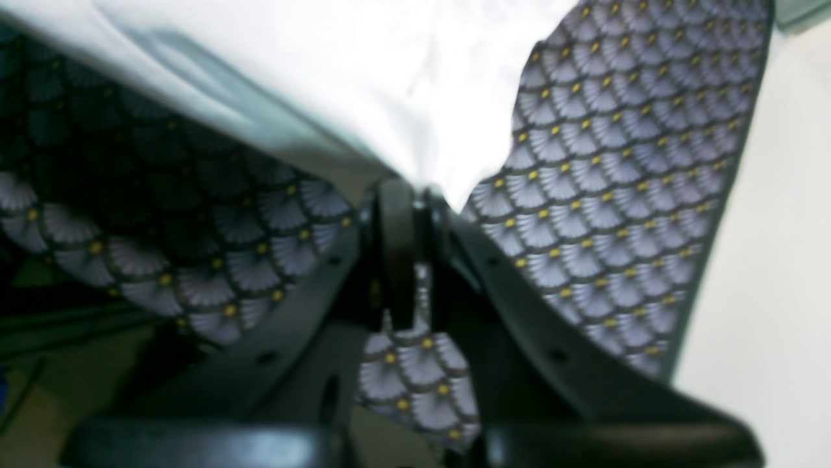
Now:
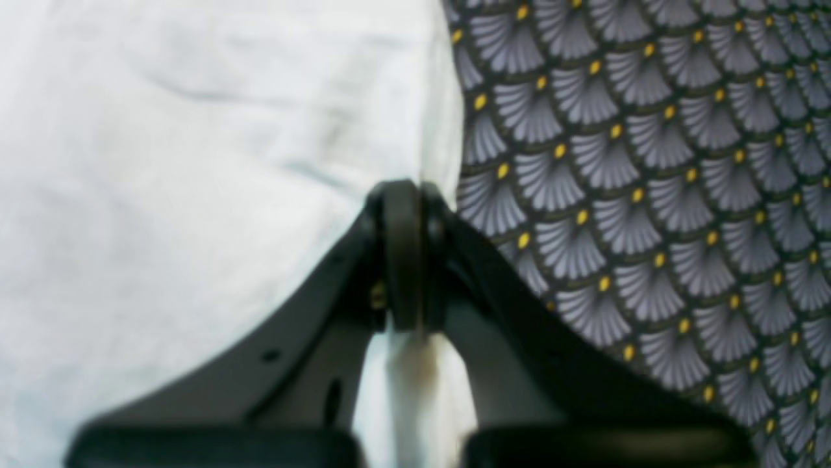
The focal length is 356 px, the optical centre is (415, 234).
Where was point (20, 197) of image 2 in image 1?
out of view
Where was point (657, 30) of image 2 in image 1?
out of view
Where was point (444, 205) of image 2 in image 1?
on the gripper
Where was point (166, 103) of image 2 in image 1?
out of view
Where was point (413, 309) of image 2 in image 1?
on the gripper
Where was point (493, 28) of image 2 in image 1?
out of view
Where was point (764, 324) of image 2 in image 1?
[658, 18]
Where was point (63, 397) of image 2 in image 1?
out of view
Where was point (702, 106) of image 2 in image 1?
out of view
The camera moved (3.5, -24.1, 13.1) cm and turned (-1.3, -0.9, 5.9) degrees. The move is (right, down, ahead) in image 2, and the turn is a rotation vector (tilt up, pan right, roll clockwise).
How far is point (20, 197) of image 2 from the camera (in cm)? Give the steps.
Match in image 1: out of view, so can't triangulate
Depth by eye ≈ 11.0 cm
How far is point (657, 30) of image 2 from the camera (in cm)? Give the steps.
Match in image 1: out of view, so can't triangulate
Depth by eye ≈ 15.1 cm
